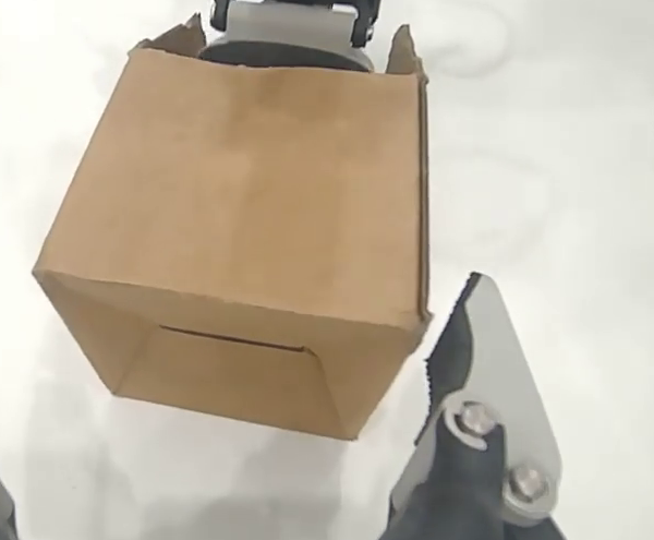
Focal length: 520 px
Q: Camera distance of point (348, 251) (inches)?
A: Somewhere near 4.6 in.
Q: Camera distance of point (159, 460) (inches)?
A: Somewhere near 6.2 in.
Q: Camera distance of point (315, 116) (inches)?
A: Somewhere near 5.5 in.
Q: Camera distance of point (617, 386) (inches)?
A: Somewhere near 7.6 in.
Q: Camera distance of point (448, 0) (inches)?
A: Somewhere near 12.4 in.
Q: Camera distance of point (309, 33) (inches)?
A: Somewhere near 6.5 in.
